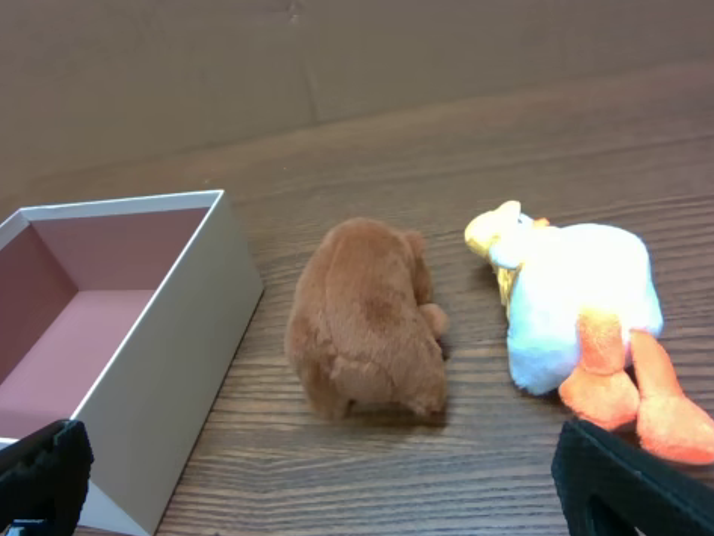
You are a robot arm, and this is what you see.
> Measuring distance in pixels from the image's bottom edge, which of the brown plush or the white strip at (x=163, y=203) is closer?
The brown plush.
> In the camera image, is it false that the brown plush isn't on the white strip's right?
Yes.
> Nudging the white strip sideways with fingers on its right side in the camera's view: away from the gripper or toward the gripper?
Away from the gripper.
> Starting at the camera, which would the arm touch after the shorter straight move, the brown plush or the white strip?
The brown plush.
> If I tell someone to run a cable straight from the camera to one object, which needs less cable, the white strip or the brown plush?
The brown plush.
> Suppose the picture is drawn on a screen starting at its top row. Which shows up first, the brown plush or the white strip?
The white strip.
